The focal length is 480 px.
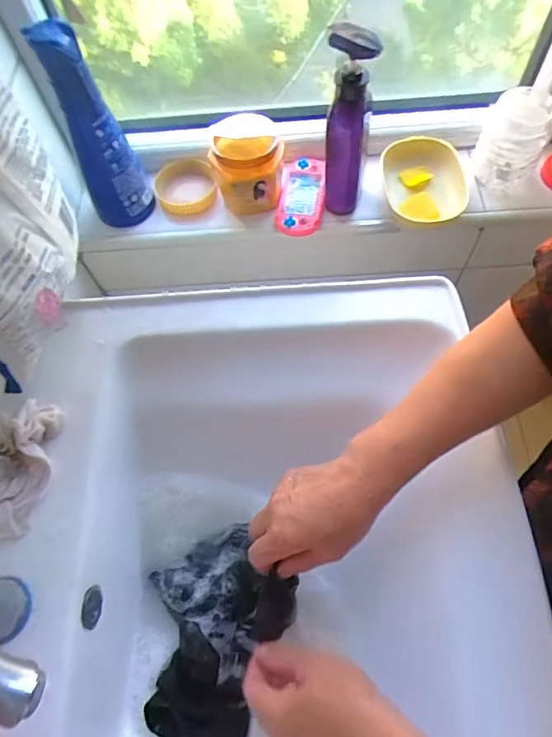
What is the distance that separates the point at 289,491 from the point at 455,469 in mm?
157

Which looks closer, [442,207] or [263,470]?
[263,470]

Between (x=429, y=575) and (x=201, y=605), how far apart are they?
0.221m

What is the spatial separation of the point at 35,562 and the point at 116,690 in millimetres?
151

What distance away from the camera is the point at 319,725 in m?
0.343

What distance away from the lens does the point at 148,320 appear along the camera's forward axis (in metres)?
0.490

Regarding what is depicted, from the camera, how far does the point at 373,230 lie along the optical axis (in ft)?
2.258

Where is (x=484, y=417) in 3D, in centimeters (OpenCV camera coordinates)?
(15.6, 3.7, 36.0)

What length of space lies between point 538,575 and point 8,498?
1.488ft

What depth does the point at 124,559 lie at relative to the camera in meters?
0.477

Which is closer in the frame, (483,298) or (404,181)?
(404,181)

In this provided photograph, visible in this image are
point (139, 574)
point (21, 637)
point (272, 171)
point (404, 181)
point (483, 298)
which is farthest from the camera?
point (483, 298)

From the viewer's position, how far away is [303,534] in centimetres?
37.0

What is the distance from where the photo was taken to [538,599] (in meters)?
0.393

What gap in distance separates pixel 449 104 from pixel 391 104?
0.272ft

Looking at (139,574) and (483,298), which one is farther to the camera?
(483,298)

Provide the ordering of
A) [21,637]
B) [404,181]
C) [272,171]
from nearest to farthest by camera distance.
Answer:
1. [21,637]
2. [272,171]
3. [404,181]

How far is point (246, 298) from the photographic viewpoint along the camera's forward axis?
1.626 feet

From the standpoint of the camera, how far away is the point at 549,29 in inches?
25.32

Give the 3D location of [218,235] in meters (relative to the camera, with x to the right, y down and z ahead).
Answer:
(-0.082, -0.191, 0.693)

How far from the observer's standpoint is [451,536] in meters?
0.432

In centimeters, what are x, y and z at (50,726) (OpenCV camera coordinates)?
(-16.6, 26.3, 35.5)

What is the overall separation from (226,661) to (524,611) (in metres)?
0.272
